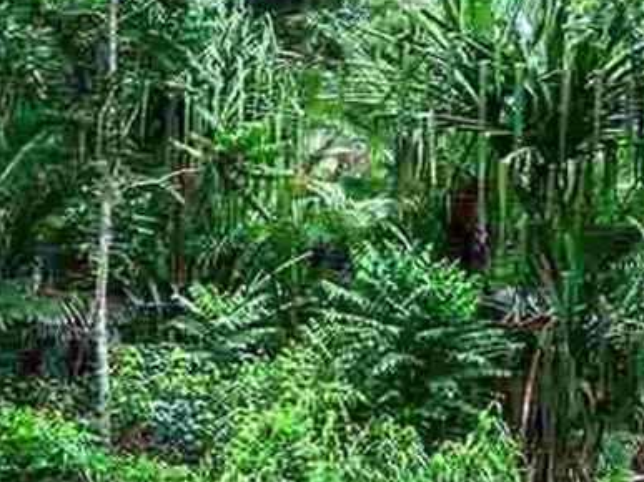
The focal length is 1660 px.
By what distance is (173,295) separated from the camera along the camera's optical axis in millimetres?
16479

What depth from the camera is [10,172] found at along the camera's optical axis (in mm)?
15291

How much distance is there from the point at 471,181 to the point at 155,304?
11.0ft

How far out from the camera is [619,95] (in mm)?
15039

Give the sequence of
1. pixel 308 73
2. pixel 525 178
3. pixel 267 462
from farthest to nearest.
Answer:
1. pixel 308 73
2. pixel 525 178
3. pixel 267 462

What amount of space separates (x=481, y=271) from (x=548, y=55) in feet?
7.22

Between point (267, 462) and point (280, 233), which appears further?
point (280, 233)

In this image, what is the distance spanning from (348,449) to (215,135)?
12.0 feet

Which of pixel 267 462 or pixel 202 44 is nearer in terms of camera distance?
pixel 267 462

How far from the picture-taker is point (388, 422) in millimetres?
13809

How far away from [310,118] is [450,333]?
453cm

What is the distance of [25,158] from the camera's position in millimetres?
15306

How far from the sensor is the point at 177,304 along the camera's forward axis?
16.5 metres

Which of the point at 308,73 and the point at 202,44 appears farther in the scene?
the point at 308,73

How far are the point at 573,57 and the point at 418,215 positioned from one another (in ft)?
7.87

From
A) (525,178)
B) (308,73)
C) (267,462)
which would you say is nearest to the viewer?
(267,462)

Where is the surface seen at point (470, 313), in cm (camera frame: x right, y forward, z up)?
(129, 1442, -63)

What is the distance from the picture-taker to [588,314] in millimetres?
14757

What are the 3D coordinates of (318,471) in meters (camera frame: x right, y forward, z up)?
(-0.03, 12.69, -1.78)

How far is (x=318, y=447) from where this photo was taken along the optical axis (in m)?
13.0

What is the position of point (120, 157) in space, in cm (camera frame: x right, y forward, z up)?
(-183, 1515, 76)

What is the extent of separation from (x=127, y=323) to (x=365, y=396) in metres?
3.27

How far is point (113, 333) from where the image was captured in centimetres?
1638
